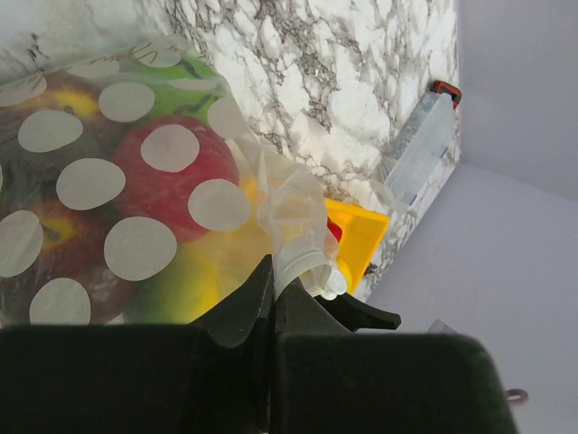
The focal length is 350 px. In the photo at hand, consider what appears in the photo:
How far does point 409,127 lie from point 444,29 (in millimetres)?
167

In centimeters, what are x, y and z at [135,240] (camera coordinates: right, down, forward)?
(-7.1, 0.9, 16.1)

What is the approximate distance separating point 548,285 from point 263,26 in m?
0.839

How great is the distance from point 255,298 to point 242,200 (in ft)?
0.284

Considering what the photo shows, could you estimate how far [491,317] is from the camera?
2.689ft

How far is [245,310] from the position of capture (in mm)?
86

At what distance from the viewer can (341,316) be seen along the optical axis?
0.402m

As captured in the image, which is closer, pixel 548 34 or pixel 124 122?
pixel 124 122

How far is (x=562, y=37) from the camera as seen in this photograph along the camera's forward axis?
0.531 m

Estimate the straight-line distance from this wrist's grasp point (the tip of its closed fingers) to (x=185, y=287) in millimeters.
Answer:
40

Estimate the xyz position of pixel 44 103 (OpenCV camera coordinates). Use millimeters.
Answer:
(-137, -65, 194)

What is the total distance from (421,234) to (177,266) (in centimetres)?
90.4

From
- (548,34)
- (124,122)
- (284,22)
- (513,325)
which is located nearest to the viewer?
(124,122)

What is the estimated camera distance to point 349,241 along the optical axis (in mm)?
645

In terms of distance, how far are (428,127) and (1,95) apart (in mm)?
604

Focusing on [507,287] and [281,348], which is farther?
[507,287]

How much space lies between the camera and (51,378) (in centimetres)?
3.0

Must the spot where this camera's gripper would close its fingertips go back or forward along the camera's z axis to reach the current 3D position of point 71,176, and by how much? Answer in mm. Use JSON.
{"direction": "forward", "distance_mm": 24}

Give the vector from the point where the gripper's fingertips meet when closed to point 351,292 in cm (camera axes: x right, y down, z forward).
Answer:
(11.5, 11.0, 49.0)

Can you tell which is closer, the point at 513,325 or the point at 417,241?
the point at 513,325

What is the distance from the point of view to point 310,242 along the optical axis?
0.134 meters

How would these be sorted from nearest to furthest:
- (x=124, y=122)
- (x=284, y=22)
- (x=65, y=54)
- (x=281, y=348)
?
(x=281, y=348) → (x=124, y=122) → (x=65, y=54) → (x=284, y=22)

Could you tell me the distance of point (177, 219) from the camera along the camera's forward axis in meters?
0.167

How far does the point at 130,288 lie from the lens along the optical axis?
0.150 meters

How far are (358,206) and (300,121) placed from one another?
0.262 m

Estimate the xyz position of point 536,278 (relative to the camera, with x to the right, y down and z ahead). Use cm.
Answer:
(57.1, 13.2, 81.4)

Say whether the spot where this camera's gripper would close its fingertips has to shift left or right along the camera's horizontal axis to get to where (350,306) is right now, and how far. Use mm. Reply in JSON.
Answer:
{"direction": "right", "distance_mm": 72}
